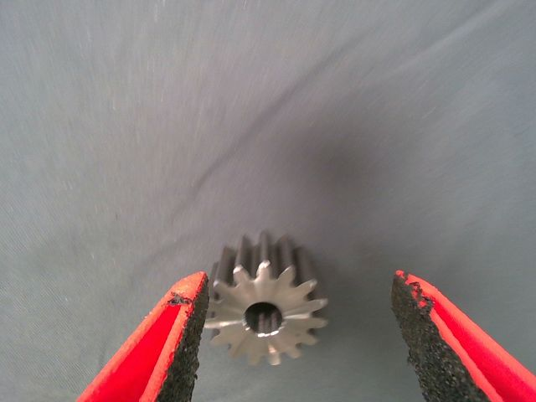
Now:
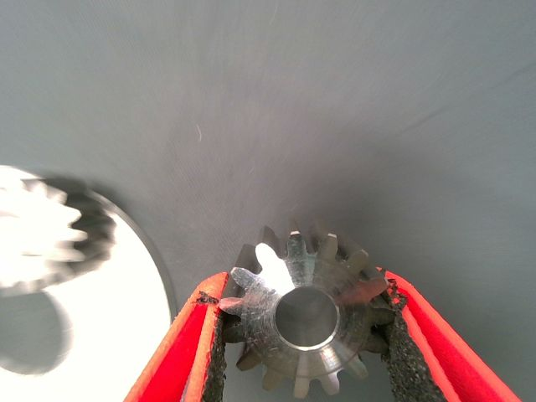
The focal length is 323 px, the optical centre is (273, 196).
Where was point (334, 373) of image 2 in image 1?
moved
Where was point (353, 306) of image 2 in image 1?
moved
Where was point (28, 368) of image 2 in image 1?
out of view
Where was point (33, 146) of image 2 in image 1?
out of view
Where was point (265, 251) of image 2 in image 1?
moved
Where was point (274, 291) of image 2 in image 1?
moved
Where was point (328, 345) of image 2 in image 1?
moved
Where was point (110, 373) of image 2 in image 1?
out of view
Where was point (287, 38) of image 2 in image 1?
out of view
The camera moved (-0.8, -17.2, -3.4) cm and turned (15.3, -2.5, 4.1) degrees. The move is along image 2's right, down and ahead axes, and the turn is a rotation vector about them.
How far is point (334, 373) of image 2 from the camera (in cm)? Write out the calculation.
Same point in image 1: it moved, so can't triangulate
Estimated depth ≈ 7.6 cm
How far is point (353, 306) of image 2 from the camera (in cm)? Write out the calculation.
Same point in image 1: it moved, so can't triangulate
Estimated depth ≈ 7.5 cm
